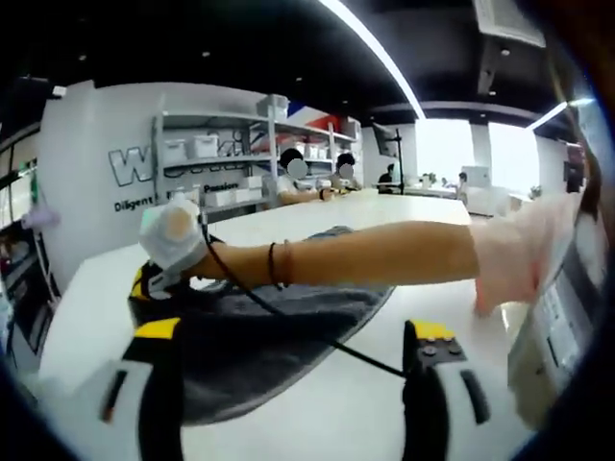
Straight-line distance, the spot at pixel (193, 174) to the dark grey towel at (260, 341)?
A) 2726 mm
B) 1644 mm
A) 2726 mm

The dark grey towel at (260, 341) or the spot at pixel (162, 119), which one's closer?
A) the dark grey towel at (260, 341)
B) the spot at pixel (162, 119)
A) the dark grey towel at (260, 341)

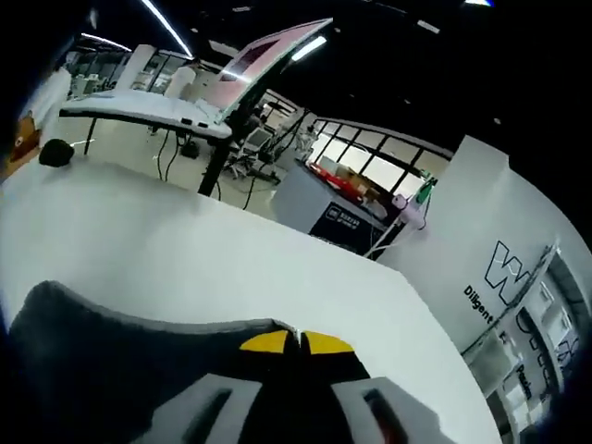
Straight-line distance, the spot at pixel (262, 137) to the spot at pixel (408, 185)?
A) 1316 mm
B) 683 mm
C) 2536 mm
C) 2536 mm

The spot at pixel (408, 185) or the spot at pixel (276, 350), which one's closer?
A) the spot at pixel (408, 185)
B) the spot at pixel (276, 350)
B) the spot at pixel (276, 350)

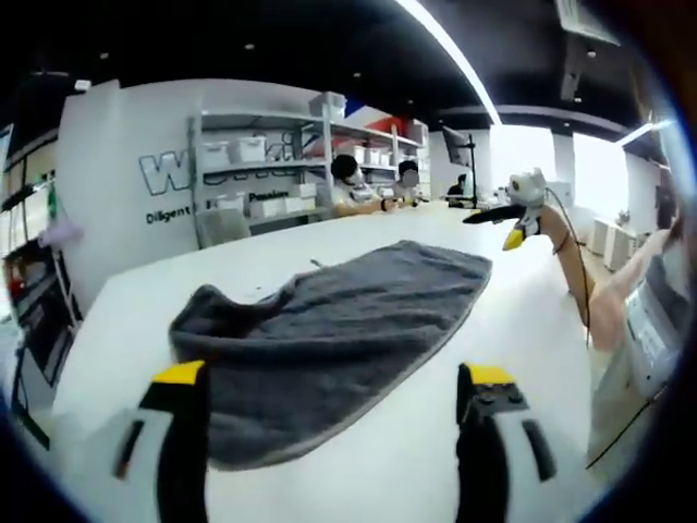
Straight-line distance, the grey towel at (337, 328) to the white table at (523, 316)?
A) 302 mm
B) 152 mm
A) 302 mm

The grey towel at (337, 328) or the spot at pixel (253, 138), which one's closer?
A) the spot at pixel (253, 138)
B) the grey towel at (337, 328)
B) the grey towel at (337, 328)

